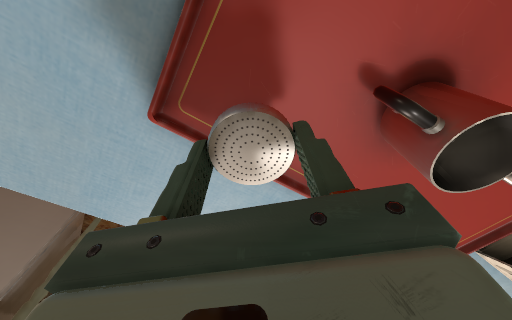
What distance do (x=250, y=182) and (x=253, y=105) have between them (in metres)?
0.06

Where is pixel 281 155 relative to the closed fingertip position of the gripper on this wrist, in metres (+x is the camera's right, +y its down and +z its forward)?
(0.021, 0.010, -0.009)

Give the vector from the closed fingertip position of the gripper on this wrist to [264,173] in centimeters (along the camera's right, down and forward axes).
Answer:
(0.9, 2.3, 0.0)

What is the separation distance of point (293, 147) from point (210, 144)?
0.184 feet

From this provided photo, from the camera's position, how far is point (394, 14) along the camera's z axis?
0.16m

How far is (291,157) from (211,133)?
0.06 m

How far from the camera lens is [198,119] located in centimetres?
20.7

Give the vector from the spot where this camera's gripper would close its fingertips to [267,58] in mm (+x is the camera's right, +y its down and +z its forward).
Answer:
(13, -74, 24)

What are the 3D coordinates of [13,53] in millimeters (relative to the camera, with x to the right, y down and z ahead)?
(-210, -92, 178)

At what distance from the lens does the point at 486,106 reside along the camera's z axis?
0.445ft

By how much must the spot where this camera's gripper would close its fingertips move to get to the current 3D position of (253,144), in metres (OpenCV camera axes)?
(0.002, 0.003, -0.014)

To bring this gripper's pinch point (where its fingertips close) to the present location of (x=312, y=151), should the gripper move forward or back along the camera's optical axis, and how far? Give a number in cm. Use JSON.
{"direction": "back", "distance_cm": 4.4}

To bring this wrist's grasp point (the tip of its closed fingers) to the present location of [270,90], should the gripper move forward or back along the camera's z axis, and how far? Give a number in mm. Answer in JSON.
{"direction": "forward", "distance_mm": 39}

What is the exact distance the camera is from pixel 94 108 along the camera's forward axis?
0.21 meters

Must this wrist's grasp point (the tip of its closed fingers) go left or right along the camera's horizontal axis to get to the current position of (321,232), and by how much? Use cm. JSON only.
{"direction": "right", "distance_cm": 2.1}

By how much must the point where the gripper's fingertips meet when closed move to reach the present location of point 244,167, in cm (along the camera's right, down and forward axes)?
(-0.5, 1.8, -0.4)

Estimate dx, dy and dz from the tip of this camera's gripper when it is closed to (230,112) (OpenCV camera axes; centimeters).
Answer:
(-1.3, -1.6, -2.5)

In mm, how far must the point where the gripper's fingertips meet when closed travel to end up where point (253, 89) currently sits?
65

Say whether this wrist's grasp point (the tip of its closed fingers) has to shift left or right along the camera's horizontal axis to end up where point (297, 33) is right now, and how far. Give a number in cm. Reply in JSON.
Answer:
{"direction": "right", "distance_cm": 3.7}

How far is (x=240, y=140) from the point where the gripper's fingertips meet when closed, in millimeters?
18
